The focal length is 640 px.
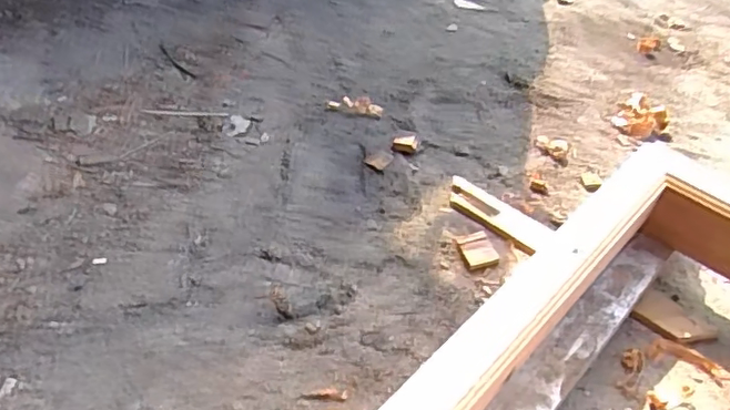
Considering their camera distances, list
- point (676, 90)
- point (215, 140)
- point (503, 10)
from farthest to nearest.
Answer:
1. point (503, 10)
2. point (676, 90)
3. point (215, 140)

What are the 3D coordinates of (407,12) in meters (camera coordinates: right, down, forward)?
(0.103, -0.464, 1.532)

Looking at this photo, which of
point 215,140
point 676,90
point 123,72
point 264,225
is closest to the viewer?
point 264,225

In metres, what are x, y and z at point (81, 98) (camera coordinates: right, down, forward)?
(-0.502, -0.190, 1.124)

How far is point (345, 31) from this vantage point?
1407 mm

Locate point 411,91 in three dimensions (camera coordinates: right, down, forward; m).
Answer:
(0.090, -0.223, 1.244)

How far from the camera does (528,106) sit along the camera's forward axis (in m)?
1.234

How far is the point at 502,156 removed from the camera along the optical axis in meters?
1.109

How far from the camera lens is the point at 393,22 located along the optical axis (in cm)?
148.9

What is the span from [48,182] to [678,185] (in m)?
0.885

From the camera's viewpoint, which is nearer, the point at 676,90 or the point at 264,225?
the point at 264,225

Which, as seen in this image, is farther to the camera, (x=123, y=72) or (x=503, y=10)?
(x=503, y=10)

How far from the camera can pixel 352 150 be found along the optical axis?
1.084 metres

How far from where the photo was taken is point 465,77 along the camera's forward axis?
51.60 inches

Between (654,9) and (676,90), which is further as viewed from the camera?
(654,9)

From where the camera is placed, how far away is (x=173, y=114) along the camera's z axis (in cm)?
113.2

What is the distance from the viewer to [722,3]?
1681 millimetres

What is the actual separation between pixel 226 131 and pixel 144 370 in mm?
491

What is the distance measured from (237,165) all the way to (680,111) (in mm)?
881

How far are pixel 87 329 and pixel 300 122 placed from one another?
516 mm

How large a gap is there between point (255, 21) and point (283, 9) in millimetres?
91

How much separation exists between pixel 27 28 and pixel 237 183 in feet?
2.026

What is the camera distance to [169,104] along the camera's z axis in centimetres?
115.5
